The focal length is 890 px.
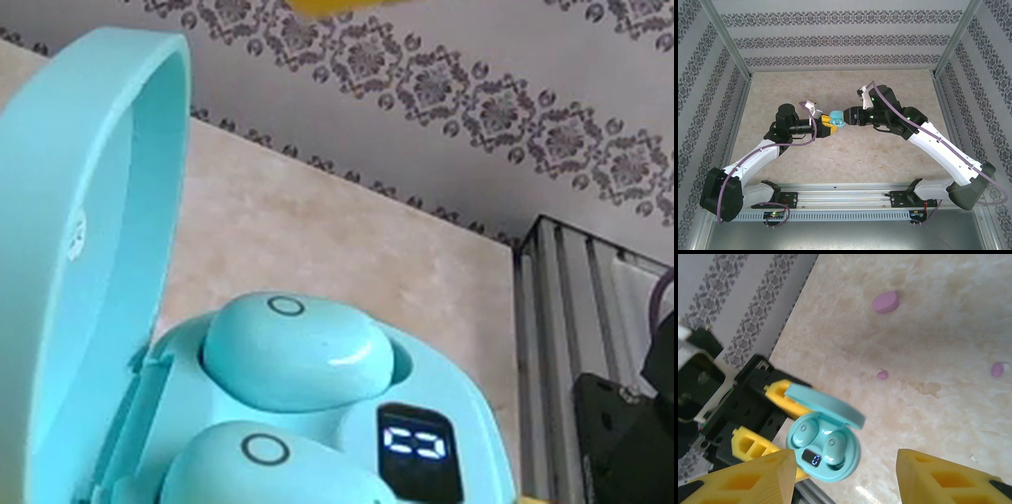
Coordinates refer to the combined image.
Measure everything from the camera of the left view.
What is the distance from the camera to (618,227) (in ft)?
2.54

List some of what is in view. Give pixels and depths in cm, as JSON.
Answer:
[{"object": "small lit display", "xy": [419, 448], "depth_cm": 9.0}]

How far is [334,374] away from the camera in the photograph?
3.73 inches

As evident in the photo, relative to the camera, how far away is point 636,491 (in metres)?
0.49

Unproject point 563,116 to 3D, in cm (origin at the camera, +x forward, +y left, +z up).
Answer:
(73.3, -18.5, 11.1)

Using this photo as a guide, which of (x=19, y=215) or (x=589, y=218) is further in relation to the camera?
(x=589, y=218)

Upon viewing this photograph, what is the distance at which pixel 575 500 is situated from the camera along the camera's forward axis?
1.654 feet

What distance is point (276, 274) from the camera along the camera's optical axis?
573mm

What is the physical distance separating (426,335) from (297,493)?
511 millimetres

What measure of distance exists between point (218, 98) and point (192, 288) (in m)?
0.28

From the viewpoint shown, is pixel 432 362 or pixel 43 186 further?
pixel 432 362

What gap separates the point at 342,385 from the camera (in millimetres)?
95

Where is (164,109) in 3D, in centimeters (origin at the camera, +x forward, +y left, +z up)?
(9.7, 1.9, 1.6)

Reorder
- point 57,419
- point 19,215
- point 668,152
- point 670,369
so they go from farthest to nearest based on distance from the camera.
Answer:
point 668,152
point 670,369
point 57,419
point 19,215

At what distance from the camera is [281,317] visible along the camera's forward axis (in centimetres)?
10.0

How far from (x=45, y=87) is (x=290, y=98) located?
0.70m

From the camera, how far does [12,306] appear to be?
5.6 centimetres

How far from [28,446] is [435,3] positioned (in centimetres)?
68.2
